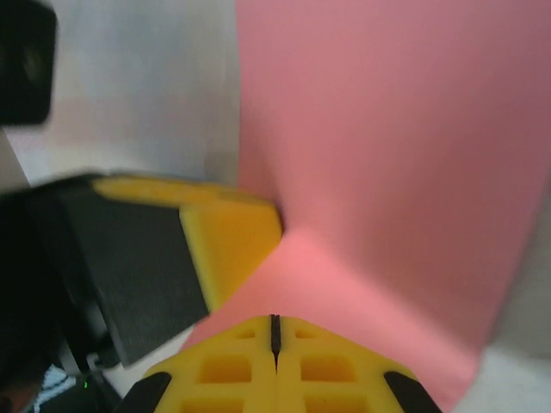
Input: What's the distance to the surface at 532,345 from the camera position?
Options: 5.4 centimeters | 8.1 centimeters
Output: 8.1 centimeters
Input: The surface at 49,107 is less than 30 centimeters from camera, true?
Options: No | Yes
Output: Yes
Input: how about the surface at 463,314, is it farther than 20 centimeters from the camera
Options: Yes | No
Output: No
